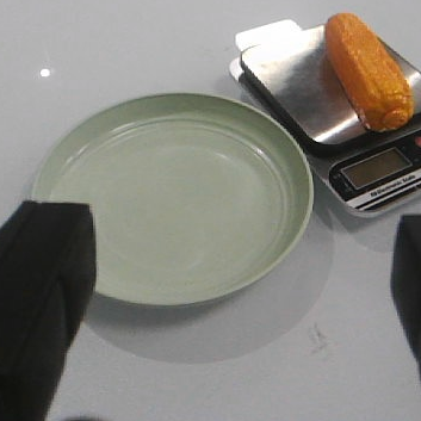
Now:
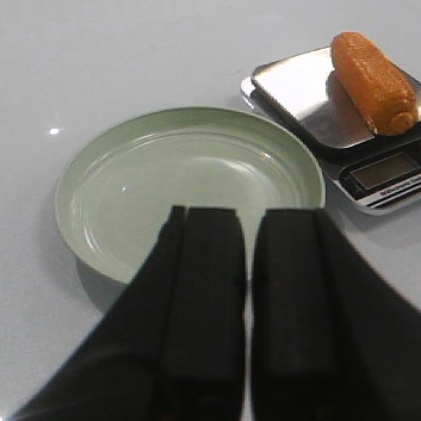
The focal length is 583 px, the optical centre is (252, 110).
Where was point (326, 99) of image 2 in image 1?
[318, 88]
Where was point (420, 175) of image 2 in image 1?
[412, 174]
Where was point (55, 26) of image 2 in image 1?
out of view
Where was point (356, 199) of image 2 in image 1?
[345, 200]
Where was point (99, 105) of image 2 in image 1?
[81, 85]
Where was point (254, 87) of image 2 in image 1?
[243, 71]
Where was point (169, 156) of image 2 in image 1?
[154, 147]
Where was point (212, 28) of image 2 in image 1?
out of view
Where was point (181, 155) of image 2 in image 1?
[167, 146]
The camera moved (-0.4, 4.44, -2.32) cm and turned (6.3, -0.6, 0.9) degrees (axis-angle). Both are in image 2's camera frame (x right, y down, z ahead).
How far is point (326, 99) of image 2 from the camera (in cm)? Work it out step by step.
Match in image 1: (318, 88)
Lens distortion: small
With the camera's turn undone = (318, 88) rotated by (-6.3, 0.6, -0.9) degrees = (324, 151)
Disparity in y = 151 − 99 = 52 px
Pixels from centre = 151 − 110 = 41 px
Depth = (focal length × move down − pixels from centre × move ahead) ÷ disparity = (583 × 4.44 − 41 × (-2.32)) ÷ 52 = (2588.52 − (-95.12)) ÷ 52 = 2683.64 ÷ 52 = 51.6 cm
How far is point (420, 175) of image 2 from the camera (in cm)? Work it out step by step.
Match in image 1: (412, 174)
Lens distortion: small
With the camera's turn undone = (412, 174) rotated by (-6.3, 0.6, -0.9) degrees = (423, 238)
Disparity in y = 238 − 175 = 63 px
Pixels from centre = 238 − 110 = 128 px
Depth = (focal length × move down − pixels from centre × move ahead) ÷ disparity = (583 × 4.44 − 128 × (-2.32)) ÷ 63 = (2588.52 − (-296.96)) ÷ 63 = 2885.48 ÷ 63 = 45.8 cm
